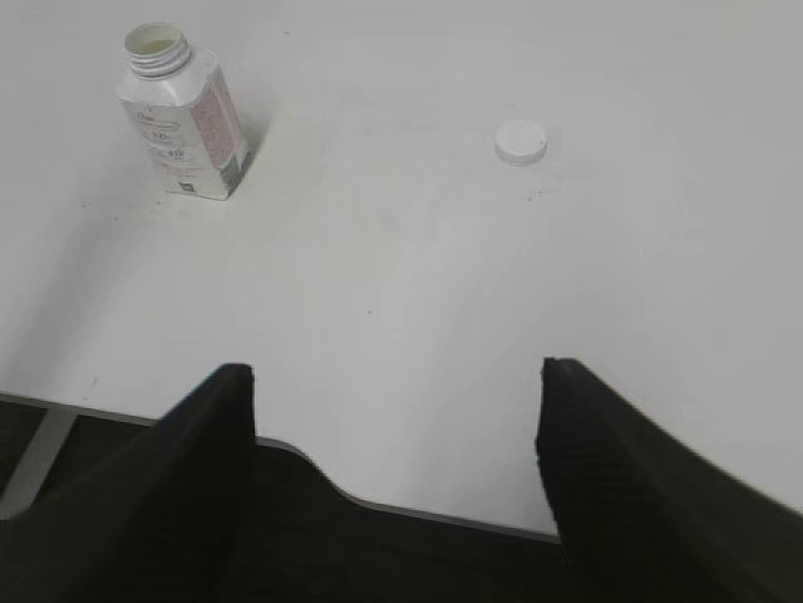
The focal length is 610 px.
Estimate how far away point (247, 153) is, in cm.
49.4
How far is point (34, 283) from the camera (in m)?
0.434
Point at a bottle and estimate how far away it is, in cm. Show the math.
Position in the image: (171, 91)
Endpoints: (141, 26), (228, 194)
Size in the image = sqrt((228 - 141)**2 + (194 - 26)**2) = 189 px
Real size ~ 12.5 cm
Distance from the camera = focal length * real size / size in the image = 610 * 12.5 / 189 = 40.3 cm
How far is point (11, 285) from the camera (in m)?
0.435
